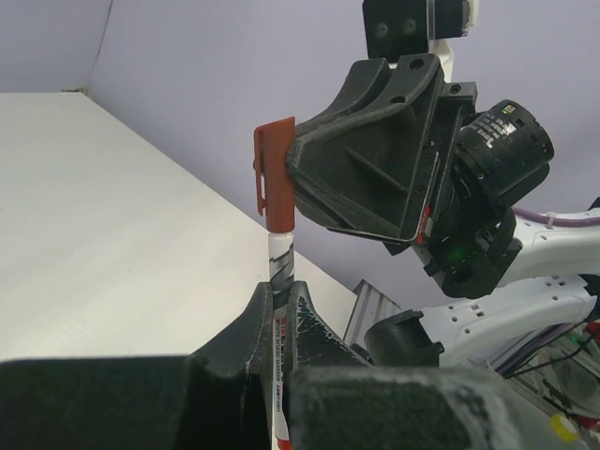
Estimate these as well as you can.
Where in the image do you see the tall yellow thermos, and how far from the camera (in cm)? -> I don't see the tall yellow thermos anywhere in the frame.
